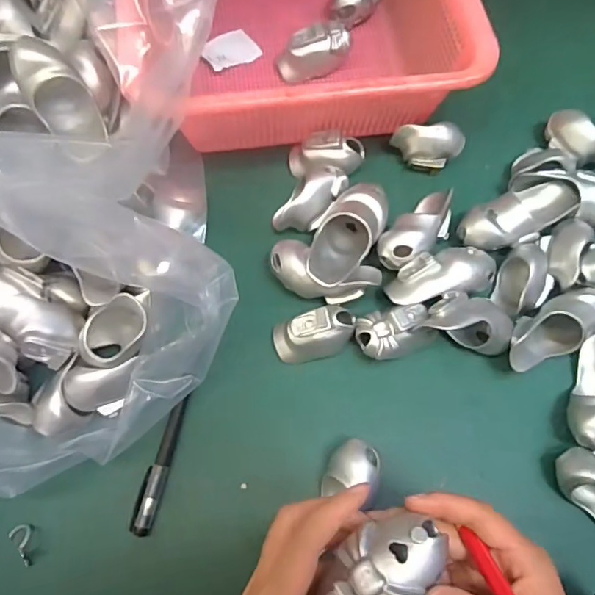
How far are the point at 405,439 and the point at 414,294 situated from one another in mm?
102

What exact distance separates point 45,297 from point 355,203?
8.76 inches

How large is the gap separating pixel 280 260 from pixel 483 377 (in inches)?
6.59

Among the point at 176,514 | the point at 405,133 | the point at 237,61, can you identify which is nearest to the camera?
the point at 176,514

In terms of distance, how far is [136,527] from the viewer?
0.320m

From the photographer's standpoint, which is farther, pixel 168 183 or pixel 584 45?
pixel 584 45

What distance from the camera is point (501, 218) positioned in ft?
1.236

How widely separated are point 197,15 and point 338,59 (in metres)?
0.170

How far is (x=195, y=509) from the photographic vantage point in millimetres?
341

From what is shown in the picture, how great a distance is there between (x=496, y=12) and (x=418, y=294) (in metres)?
0.337

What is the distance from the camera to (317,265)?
0.363 meters

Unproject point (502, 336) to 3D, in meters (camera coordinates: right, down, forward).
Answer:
(0.140, 0.028, 0.346)

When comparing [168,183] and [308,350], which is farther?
[168,183]

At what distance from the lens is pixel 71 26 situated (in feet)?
1.315

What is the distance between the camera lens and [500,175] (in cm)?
42.5

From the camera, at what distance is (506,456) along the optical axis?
34.2cm

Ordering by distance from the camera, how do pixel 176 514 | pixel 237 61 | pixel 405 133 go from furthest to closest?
pixel 237 61
pixel 405 133
pixel 176 514

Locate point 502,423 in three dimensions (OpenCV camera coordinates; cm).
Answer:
(14.4, 8.9, 35.0)

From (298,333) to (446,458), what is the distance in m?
0.135

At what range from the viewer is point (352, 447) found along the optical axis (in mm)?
320

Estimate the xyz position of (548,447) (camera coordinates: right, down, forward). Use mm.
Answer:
(174, 105, 344)

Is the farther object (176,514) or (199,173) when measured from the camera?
(199,173)

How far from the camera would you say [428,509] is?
242mm
